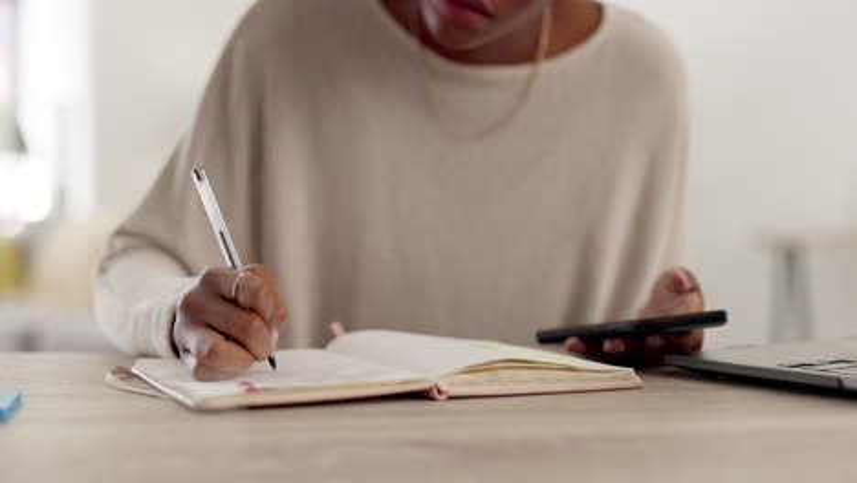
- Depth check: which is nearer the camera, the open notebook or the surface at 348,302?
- The open notebook.
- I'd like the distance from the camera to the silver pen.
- About 1.025 metres.
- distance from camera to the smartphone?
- About 1.077 metres.
